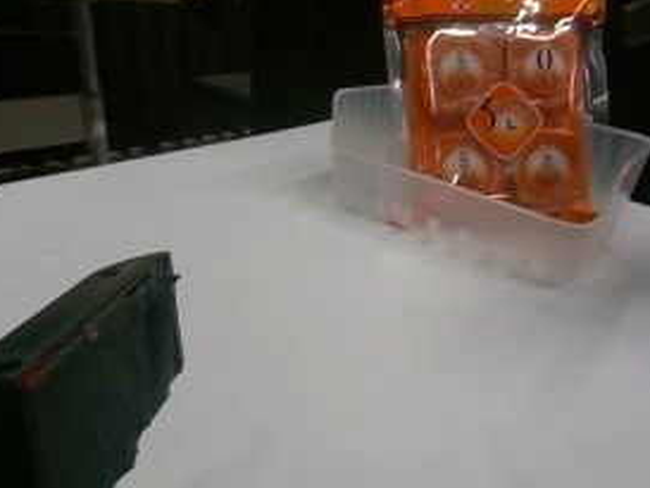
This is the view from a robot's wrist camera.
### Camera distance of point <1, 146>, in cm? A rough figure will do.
167 cm

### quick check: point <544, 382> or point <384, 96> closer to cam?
point <544, 382>

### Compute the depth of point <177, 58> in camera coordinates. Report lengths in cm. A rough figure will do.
250 cm

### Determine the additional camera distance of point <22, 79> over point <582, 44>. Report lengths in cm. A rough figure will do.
154 cm

